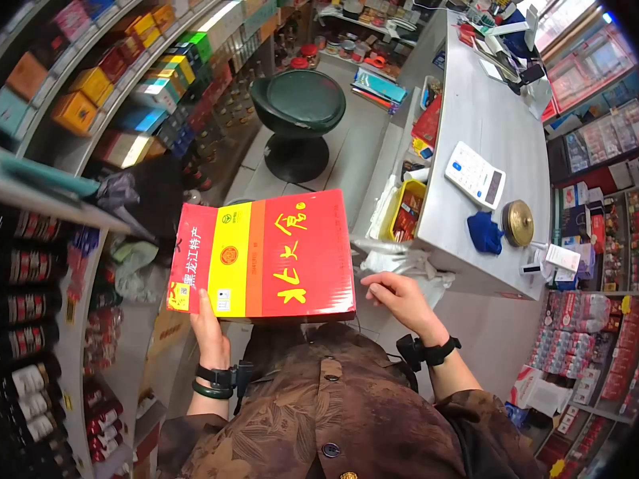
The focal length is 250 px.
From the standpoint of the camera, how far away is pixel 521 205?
47.6 cm

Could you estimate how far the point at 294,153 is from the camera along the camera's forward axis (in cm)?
135.4

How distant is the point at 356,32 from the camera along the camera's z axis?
1383 mm

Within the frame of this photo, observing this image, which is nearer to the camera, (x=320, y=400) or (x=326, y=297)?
(x=320, y=400)

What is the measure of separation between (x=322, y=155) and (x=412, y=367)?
128.6 centimetres

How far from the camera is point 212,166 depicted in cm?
125.0

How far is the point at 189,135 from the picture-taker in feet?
2.266

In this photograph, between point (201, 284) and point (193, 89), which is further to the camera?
point (193, 89)

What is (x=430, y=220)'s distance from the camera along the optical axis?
46.7 centimetres

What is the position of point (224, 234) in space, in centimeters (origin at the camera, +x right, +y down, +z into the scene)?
(-19.0, -1.1, 46.7)

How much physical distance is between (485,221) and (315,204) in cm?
37.2

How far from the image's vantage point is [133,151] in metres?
0.469

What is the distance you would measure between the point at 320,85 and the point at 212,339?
971 mm

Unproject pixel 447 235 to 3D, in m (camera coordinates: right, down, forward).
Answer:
(0.270, -0.008, 0.470)

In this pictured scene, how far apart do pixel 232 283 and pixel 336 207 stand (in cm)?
23.6

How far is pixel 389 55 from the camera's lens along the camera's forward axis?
139.5 centimetres

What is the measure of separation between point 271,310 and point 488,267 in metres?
0.496

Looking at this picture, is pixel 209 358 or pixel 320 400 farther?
pixel 209 358

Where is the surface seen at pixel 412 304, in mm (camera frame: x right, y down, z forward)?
(142, 99, 346)

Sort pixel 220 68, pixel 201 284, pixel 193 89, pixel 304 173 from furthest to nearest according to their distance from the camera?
pixel 304 173
pixel 220 68
pixel 193 89
pixel 201 284

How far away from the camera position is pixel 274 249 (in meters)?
0.437

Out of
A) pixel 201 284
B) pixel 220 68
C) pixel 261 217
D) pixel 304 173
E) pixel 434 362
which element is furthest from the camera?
pixel 304 173

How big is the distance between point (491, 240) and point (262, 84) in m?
0.902
